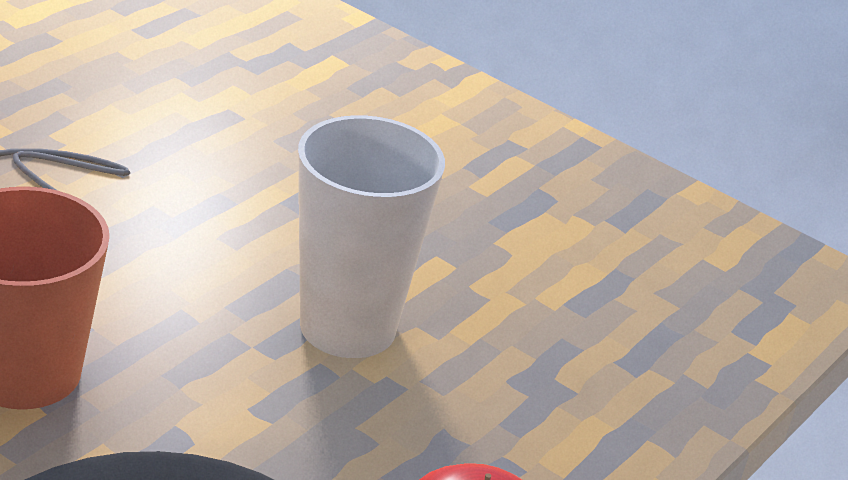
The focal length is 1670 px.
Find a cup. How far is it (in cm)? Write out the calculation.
Position in the image: (361, 228)
Endpoints: (371, 116), (371, 355)
Span in pixels = 355 − 116 = 239 px
Real span ≈ 12.3 cm
Distance = focal length × real span / span in pixels = 1670 × 12.3 / 239 = 85.9 cm
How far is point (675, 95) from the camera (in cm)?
256.6
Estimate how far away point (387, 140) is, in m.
0.85
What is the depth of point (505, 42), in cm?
263.1
